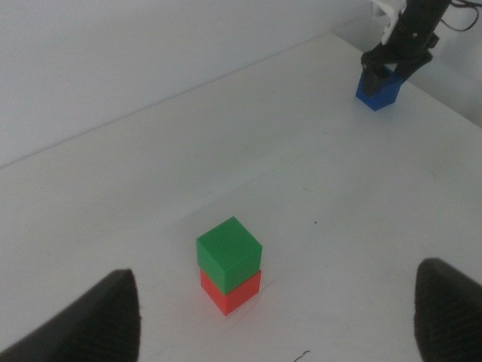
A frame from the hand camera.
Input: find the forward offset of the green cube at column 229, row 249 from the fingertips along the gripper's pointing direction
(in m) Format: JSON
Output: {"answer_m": 0.312}
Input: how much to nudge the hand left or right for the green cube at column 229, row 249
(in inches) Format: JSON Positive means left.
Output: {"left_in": 1.6}
